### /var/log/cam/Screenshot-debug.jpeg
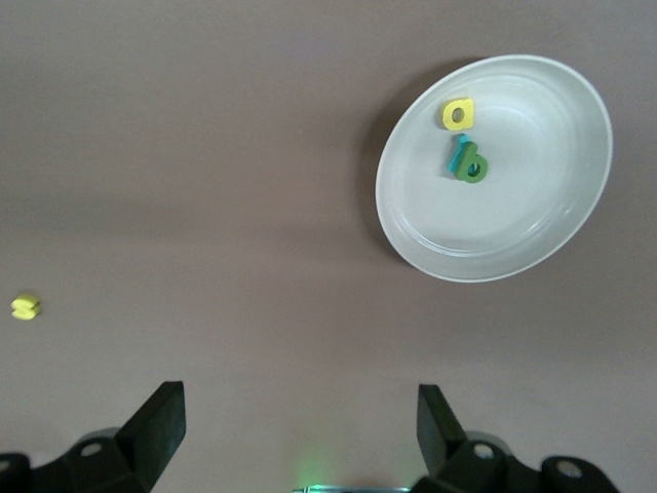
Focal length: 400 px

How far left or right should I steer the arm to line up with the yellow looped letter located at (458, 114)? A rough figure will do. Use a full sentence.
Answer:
In the left-right direction, the yellow looped letter located at (458, 114) is displaced from the claw by 12 centimetres right.
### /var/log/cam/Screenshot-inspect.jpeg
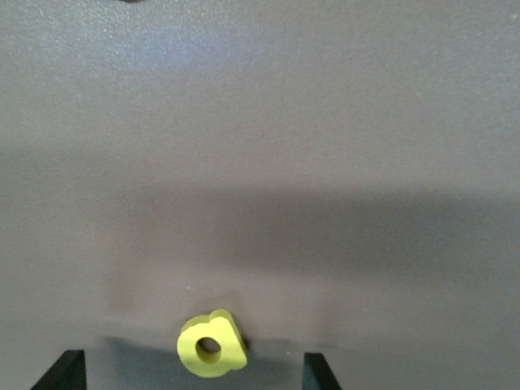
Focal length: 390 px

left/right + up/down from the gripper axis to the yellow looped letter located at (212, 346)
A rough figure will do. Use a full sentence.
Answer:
To face the yellow looped letter located at (212, 346) head-on, the hand should translate 1 centimetre right and 1 centimetre up.
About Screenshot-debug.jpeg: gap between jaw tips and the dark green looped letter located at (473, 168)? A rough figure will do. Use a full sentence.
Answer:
The separation between the fingertips and the dark green looped letter located at (473, 168) measures 26 centimetres.
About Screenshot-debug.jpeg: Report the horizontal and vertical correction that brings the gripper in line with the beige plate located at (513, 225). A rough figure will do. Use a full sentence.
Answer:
To aim the arm at the beige plate located at (513, 225), jog it 19 centimetres right and 6 centimetres up.
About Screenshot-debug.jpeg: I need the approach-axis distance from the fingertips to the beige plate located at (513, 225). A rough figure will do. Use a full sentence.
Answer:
Moving straight along its axis, the tool tip reaches the level of the beige plate located at (513, 225) after 22 centimetres.
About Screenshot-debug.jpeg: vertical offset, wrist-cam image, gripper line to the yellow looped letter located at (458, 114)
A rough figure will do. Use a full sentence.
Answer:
The up/down move of the end effector in its own frame that lines it up with the yellow looped letter located at (458, 114) is 15 centimetres up.
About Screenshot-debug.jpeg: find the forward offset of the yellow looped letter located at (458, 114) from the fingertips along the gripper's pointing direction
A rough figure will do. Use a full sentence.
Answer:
Counting only the direction the gripper points, the yellow looped letter located at (458, 114) is ahead of the jaw tips by 18 centimetres.
